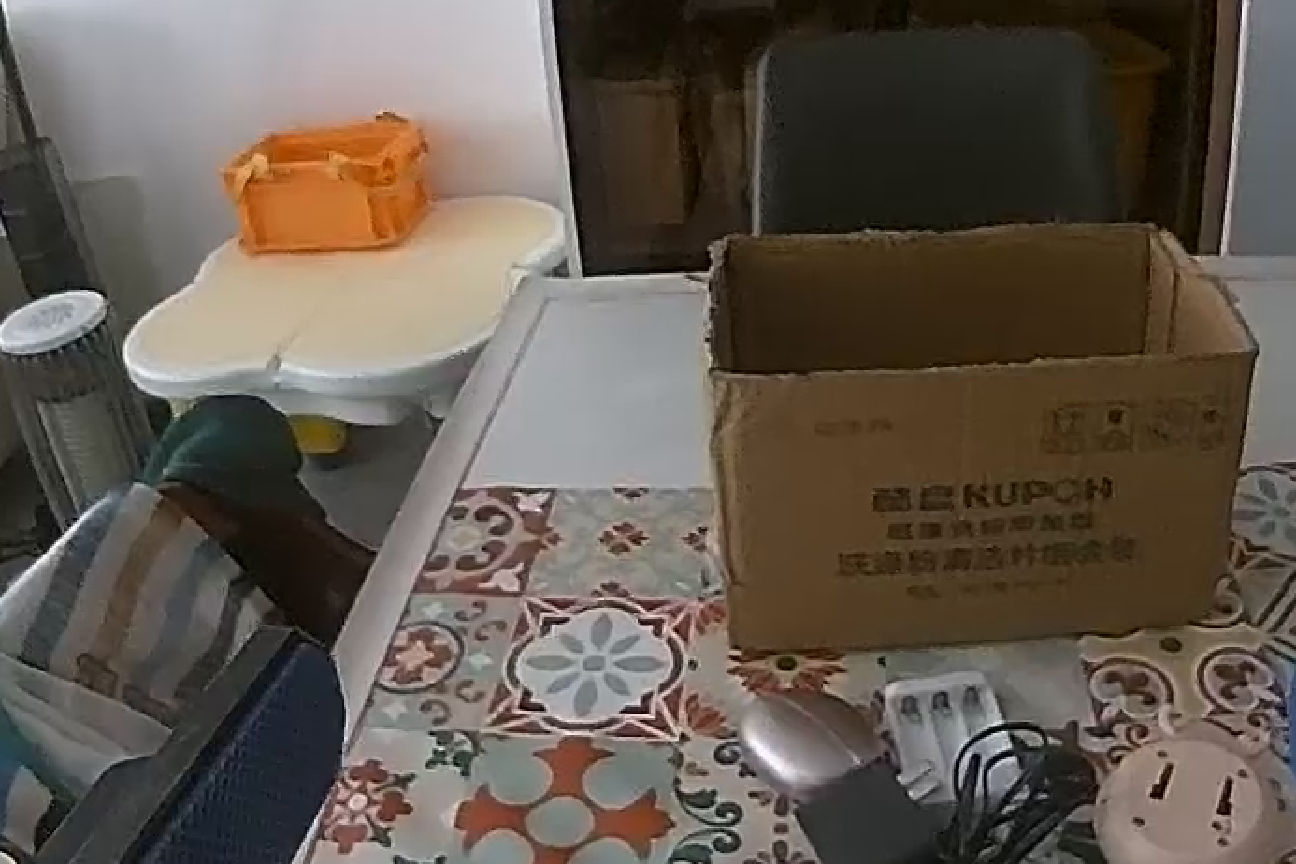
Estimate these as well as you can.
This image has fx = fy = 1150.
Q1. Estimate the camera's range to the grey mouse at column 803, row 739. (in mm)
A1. That's 439 mm.

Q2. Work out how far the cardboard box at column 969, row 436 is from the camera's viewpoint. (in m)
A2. The camera is 0.464 m from the cardboard box at column 969, row 436.

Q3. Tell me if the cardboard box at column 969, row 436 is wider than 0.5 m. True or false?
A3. False.

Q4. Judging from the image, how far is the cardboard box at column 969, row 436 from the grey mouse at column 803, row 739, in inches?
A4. My estimate is 5.5 in.

